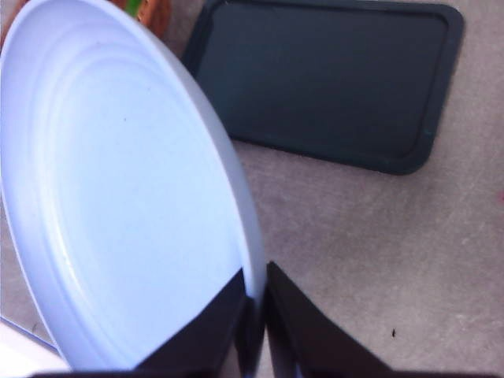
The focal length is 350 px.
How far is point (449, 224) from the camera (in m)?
0.279
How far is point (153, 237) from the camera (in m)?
0.157
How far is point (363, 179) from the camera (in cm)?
30.7
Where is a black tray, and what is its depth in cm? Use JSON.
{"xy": [335, 80], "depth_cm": 33.7}
